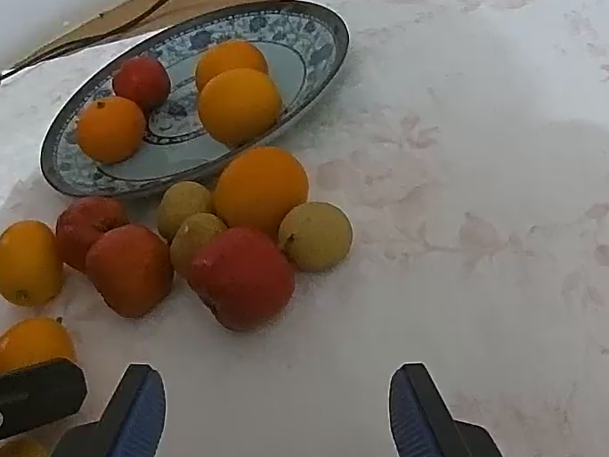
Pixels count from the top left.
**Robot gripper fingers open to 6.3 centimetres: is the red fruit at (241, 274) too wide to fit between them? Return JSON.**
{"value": false}

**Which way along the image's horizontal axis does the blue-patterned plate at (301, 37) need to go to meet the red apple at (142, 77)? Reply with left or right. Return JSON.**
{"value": "left"}

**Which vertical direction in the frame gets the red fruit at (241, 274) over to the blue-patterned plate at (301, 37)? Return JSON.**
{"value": "up"}

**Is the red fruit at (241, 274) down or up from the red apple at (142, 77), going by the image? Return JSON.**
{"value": "down"}

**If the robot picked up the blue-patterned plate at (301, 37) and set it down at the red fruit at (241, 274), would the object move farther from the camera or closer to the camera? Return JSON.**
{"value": "closer"}

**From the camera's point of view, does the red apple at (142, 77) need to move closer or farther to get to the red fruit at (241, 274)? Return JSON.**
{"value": "closer"}

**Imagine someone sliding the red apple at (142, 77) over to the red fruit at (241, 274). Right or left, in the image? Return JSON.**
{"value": "right"}

